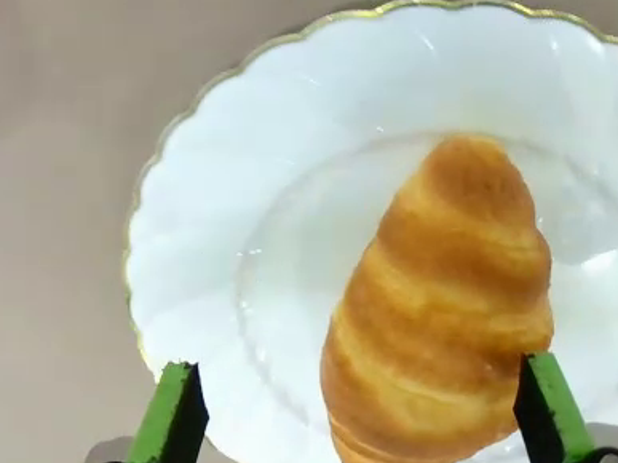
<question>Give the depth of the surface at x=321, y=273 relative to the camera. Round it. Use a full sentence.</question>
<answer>The camera sees the surface at x=321, y=273 at a depth of 18 cm.</answer>
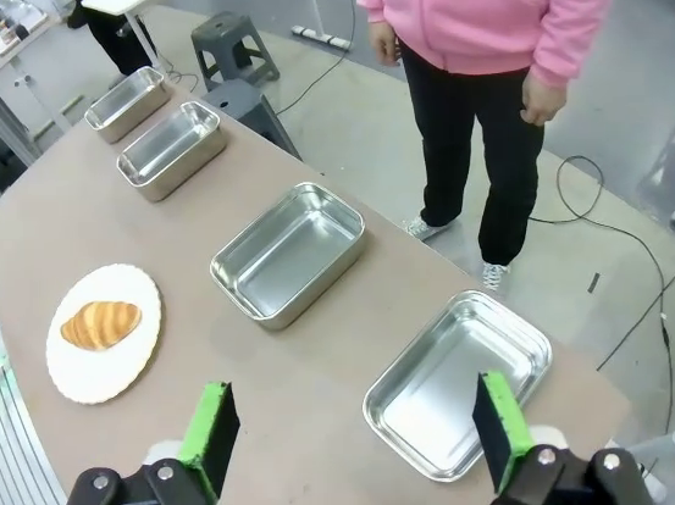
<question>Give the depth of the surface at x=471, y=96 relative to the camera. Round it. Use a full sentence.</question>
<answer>The camera sees the surface at x=471, y=96 at a depth of 93 cm.</answer>
